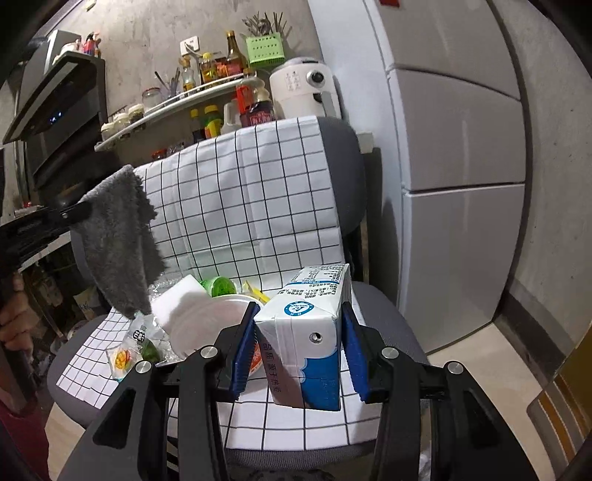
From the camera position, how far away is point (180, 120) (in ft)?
2.41

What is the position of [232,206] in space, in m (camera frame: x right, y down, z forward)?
(-0.135, -0.094, 0.450)

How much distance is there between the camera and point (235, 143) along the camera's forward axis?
0.43 meters

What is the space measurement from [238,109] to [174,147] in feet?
1.01

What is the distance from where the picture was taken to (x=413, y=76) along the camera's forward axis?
0.30m

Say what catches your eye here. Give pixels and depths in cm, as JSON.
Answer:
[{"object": "white grid cloth", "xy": [251, 192], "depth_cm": 44.4}, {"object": "white cooker", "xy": [303, 88], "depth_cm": 57.3}, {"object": "blue-and-white carton", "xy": [307, 333], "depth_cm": 9.3}]

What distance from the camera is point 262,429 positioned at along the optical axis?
0.663 ft

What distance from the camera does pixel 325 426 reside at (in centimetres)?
19.8

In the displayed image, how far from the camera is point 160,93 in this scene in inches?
24.69

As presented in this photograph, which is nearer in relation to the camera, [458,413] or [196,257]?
[458,413]

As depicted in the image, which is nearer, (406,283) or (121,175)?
(121,175)

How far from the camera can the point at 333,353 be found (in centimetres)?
9.3

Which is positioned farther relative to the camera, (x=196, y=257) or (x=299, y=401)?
(x=196, y=257)

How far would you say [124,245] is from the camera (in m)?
0.21

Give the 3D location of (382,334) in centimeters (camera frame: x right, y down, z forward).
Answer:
(12.3, 12.1, 30.5)

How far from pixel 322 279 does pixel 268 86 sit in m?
0.79

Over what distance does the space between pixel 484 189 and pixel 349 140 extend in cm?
37.2

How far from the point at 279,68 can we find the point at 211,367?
31.99 inches
